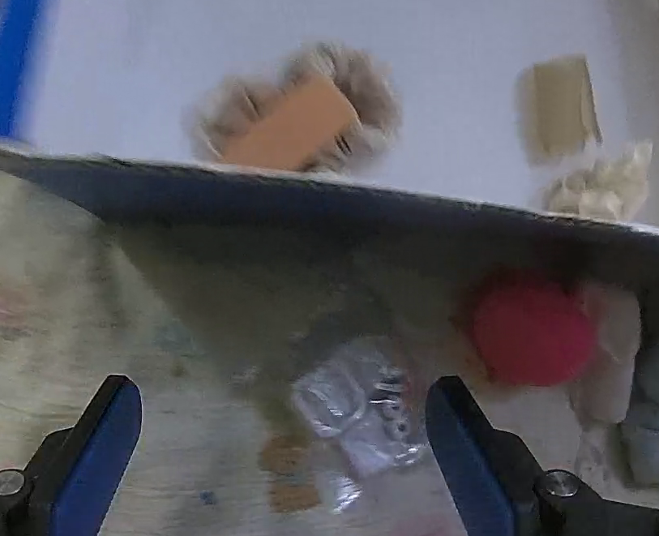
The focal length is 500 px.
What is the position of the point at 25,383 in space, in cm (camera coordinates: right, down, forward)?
(-10.1, 4.0, 14.3)

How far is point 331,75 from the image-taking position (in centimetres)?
18.0

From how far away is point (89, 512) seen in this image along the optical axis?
0.075 m

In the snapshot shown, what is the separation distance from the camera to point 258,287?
17.5 centimetres

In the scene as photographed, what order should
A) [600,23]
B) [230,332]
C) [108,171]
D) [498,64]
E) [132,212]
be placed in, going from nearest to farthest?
[108,171], [132,212], [230,332], [498,64], [600,23]

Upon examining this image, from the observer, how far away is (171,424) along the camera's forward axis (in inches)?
6.04

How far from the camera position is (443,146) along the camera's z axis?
0.672ft

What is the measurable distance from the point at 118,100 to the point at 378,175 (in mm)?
103

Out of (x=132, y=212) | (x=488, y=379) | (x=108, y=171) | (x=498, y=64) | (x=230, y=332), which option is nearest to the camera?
(x=108, y=171)

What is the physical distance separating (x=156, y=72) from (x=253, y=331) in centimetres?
10.8

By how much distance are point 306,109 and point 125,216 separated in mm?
74

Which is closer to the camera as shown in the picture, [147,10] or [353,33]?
[147,10]

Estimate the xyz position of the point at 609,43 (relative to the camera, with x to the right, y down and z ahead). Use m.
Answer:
(0.166, -0.127, 0.236)

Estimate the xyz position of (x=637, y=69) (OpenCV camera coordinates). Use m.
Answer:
(0.188, -0.115, 0.241)

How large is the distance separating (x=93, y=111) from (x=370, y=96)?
0.352 ft

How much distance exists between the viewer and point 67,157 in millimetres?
62

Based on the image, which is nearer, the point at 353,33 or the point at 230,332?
the point at 230,332

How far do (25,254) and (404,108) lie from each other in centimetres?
16.0

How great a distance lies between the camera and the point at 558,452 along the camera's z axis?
188mm

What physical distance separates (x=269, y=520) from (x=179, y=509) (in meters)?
0.030

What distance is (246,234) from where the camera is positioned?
179 mm

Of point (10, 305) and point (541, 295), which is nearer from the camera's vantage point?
point (10, 305)

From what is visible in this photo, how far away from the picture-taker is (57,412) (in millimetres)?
144
